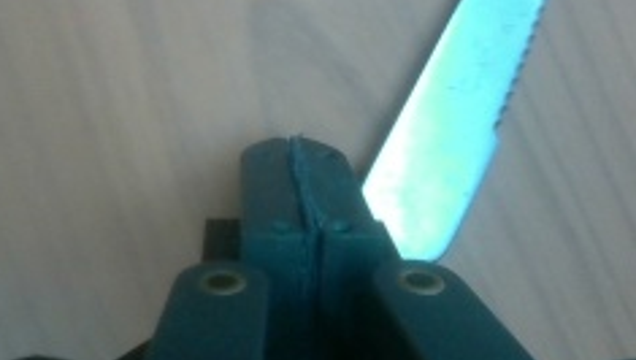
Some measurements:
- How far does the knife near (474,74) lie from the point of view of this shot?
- Roughly 119 mm.
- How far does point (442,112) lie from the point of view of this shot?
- Roughly 118 mm.
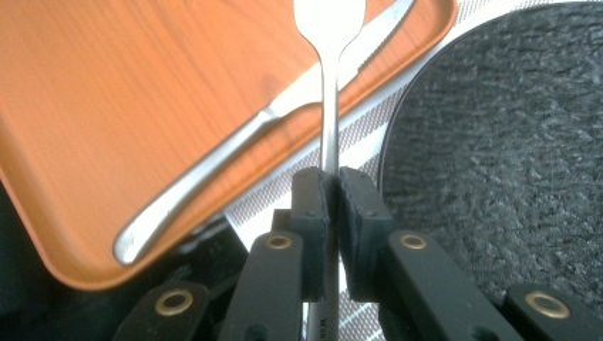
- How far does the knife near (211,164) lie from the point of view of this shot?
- Roughly 169 mm.
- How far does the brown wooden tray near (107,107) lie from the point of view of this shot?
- Roughly 187 mm.
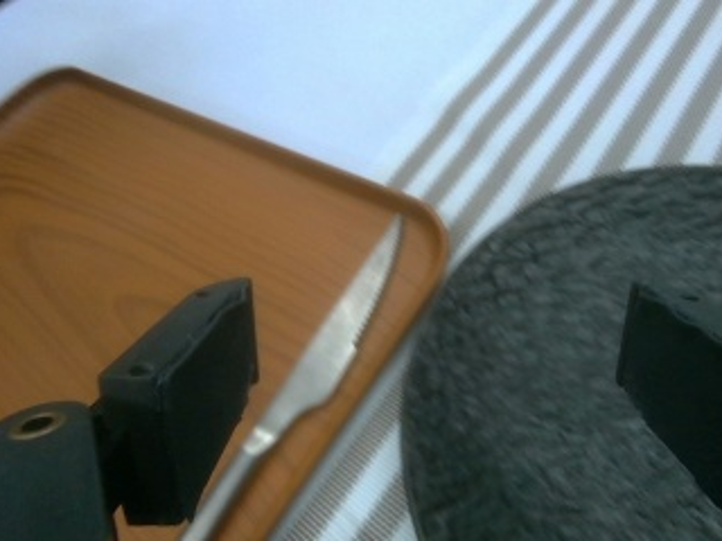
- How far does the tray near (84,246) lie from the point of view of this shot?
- Roughly 292 mm.
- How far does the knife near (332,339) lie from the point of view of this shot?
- Roughly 215 mm.
